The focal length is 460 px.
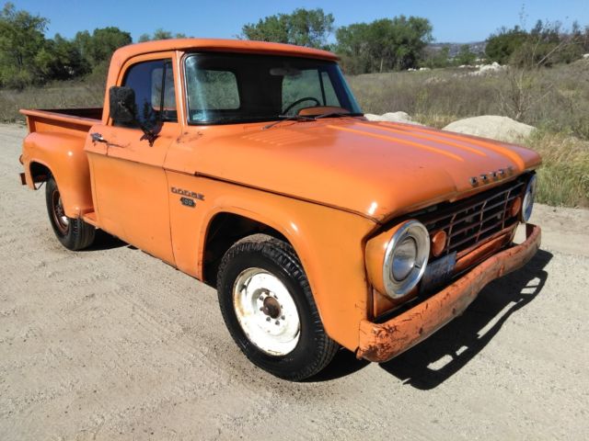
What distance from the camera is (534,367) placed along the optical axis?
2812 mm

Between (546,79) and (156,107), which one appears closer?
(156,107)

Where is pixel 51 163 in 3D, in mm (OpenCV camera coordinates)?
(-2329, -550, 4430)

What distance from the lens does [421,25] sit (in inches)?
2943

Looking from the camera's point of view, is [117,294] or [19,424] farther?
[117,294]

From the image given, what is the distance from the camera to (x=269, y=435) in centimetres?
233

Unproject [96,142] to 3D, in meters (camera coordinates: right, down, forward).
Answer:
(-1.63, -0.64, 3.80)

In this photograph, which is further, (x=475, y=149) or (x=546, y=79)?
(x=546, y=79)

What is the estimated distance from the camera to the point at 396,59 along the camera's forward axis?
6762 cm

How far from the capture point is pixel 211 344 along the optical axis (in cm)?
313

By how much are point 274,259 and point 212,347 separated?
100 centimetres

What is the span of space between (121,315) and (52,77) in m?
54.5

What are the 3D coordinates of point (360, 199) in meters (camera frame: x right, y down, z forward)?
(0.29, -0.09, 2.02)

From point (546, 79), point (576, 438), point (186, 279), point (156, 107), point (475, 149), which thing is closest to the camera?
point (576, 438)

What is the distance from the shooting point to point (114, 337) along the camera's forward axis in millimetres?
3227

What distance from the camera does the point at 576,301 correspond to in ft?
11.7

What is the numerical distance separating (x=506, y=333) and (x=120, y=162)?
10.1 feet

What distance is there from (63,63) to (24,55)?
16.9 feet

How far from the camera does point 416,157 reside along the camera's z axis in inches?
96.2

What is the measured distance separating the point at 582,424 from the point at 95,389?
264 centimetres

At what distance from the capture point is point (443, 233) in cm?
237

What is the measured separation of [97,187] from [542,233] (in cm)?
443

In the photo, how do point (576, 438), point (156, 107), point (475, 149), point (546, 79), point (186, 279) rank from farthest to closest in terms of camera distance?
point (546, 79), point (186, 279), point (156, 107), point (475, 149), point (576, 438)
